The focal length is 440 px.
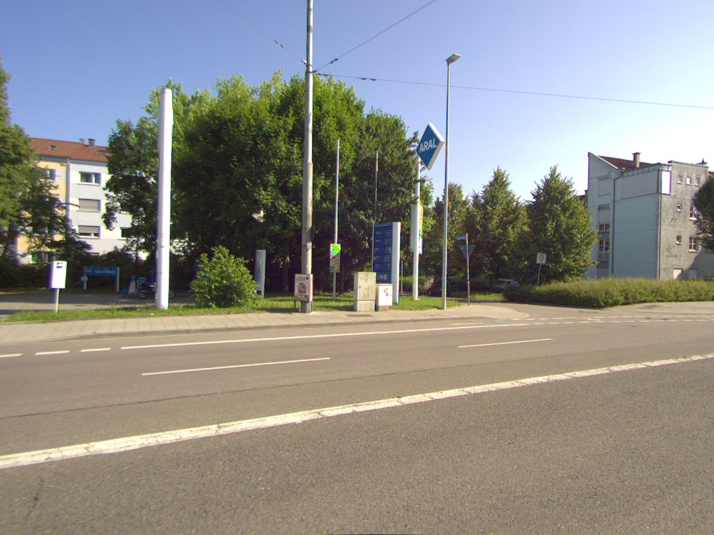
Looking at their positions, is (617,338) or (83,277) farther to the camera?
(83,277)

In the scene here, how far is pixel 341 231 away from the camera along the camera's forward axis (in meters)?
24.5

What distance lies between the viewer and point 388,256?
1865cm

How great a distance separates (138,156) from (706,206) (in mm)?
41068

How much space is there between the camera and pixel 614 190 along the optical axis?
135 ft

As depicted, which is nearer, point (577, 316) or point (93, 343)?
point (93, 343)

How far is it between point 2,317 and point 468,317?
13.6m

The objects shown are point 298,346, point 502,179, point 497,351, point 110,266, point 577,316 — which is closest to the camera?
point 497,351

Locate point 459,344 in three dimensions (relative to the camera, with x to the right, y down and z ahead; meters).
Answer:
(2.17, 1.57, 9.16)

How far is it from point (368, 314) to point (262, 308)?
3.54 metres

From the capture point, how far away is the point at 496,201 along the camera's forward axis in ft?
124

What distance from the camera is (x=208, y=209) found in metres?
24.7

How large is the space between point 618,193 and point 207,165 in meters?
37.4

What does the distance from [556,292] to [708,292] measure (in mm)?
11915

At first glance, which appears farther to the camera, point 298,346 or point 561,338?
point 561,338

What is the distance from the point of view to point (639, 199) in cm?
3853

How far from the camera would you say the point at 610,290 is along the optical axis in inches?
921

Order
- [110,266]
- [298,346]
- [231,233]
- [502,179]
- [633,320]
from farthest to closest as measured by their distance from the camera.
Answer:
[502,179] > [110,266] > [231,233] > [633,320] > [298,346]

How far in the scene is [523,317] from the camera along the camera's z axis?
16.0 m

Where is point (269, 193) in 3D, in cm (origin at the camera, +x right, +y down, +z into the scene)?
(-381, -313, 1954)

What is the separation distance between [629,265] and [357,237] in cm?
3023

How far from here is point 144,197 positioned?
95.1 feet

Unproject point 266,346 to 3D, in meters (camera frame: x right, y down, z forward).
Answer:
(-1.86, 1.57, 9.14)
